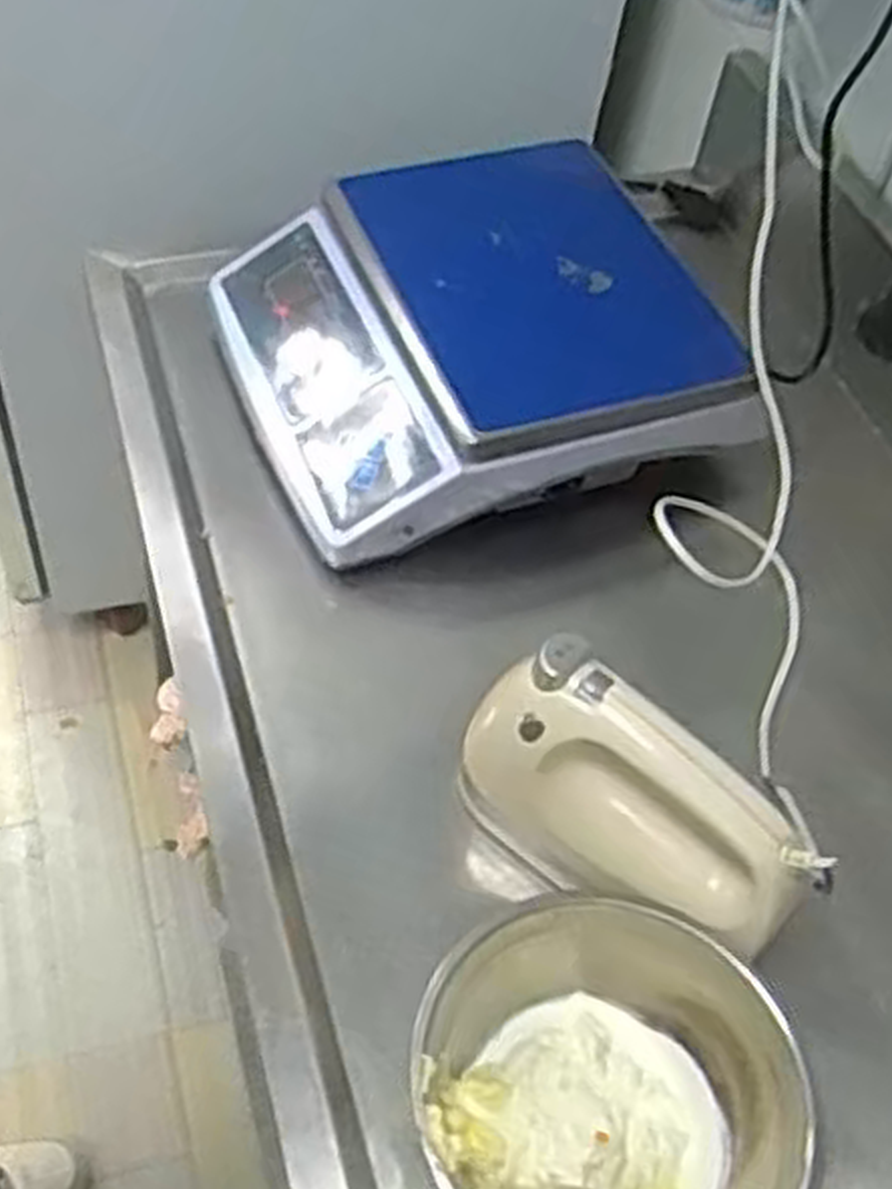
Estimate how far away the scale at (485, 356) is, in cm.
91.5
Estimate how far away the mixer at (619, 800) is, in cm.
66.9
